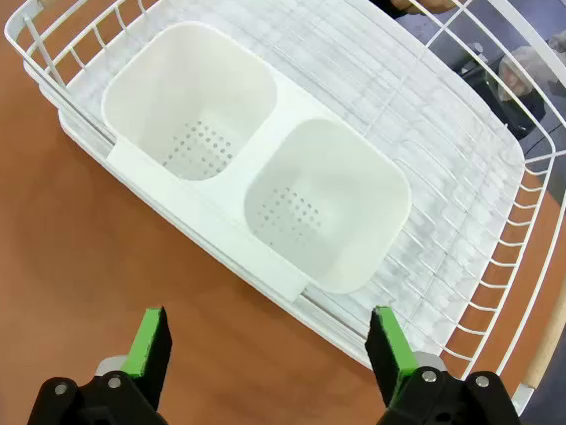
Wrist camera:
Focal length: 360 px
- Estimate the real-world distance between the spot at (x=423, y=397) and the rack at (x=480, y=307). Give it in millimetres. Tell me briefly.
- About 279 millimetres apart.
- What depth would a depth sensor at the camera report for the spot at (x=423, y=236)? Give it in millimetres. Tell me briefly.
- Estimated at 327 millimetres.
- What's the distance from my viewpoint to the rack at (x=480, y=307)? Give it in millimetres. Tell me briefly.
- It's 317 millimetres away.
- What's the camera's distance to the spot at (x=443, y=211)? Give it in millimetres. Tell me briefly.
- I'd say 335 millimetres.
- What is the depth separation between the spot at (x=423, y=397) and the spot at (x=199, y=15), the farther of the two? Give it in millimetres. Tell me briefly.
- I'd say 229 millimetres.
